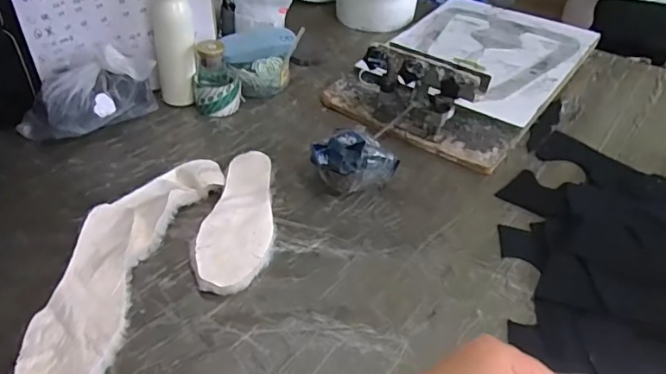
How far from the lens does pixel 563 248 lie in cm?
69.3

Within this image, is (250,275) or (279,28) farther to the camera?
(279,28)

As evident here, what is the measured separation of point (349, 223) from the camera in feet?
2.401

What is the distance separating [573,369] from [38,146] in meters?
0.814

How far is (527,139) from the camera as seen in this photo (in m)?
0.906

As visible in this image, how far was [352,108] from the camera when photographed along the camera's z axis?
0.944 meters

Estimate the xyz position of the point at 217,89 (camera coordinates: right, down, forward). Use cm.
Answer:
(-20.3, -17.1, 89.6)

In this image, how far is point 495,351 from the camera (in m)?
0.268

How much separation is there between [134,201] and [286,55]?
42.0 cm

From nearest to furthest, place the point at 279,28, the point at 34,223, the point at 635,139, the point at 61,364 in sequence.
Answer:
the point at 61,364 → the point at 34,223 → the point at 635,139 → the point at 279,28

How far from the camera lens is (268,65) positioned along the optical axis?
0.958 metres

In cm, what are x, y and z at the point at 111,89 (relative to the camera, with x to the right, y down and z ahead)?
(-37.4, -16.5, 85.4)

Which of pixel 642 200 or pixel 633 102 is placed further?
pixel 633 102

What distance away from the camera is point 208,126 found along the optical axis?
35.50 inches

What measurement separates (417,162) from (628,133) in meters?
0.390

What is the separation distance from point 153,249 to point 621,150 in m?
0.759

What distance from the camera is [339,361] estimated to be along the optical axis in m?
0.564

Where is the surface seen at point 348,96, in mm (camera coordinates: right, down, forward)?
(28, -169, 970)

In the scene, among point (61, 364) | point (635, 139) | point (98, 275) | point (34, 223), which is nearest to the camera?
point (61, 364)

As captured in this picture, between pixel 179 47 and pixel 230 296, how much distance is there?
47.8 centimetres

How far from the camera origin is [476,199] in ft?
2.577

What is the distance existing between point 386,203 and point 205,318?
1.035ft

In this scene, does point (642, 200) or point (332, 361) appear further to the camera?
point (642, 200)
